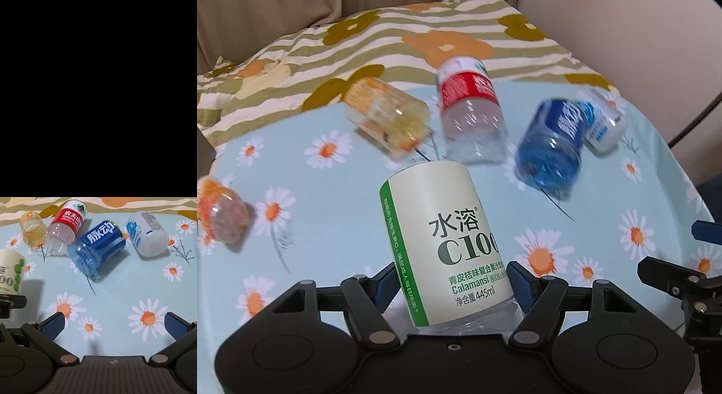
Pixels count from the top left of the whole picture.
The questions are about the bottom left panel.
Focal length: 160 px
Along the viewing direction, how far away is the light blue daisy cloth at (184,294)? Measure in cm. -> The light blue daisy cloth at (184,294) sits about 24.0 cm away.
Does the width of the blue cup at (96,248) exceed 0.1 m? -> nope
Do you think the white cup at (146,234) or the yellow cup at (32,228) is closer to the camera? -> The white cup is closest.
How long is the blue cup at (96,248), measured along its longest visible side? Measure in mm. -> My estimate is 101 mm.
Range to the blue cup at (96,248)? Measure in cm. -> Roughly 23.4 cm from the viewpoint.
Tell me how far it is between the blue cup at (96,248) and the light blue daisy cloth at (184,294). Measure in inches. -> Estimated: 6.3 in.
